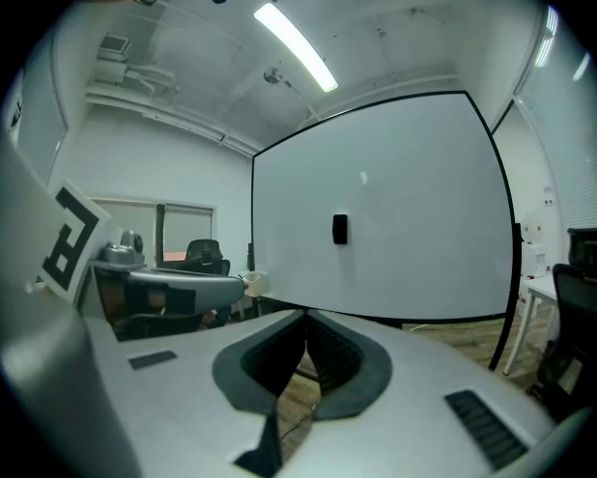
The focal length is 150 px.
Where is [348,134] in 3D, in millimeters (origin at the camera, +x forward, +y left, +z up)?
(517, -207, 440)

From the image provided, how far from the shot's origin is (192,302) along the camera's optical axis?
92 millimetres

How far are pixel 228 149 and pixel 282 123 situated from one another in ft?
3.993

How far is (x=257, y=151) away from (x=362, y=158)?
243.0 centimetres

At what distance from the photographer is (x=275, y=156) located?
74.5cm

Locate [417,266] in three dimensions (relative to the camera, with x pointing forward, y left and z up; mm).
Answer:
(386, -383, -88)

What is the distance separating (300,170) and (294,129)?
2894mm

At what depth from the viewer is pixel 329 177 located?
0.565 metres

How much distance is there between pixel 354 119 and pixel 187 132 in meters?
2.594

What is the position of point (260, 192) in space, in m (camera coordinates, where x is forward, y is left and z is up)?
(0.804, 0.220, 0.266)

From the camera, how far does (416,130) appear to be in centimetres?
36.5

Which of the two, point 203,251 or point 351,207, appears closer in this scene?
point 351,207

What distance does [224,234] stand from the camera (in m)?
2.243

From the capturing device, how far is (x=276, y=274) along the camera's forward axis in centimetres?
72.0

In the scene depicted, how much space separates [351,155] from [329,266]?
1.472ft

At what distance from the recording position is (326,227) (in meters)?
0.572

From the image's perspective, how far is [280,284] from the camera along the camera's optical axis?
2.315ft

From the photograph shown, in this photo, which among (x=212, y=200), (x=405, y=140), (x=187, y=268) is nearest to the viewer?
(x=405, y=140)

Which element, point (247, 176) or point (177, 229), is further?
point (247, 176)

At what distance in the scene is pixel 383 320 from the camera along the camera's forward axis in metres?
0.440

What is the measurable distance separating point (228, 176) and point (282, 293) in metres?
2.386

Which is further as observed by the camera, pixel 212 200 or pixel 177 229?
pixel 212 200

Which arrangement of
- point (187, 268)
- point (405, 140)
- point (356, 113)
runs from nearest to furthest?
point (405, 140)
point (356, 113)
point (187, 268)
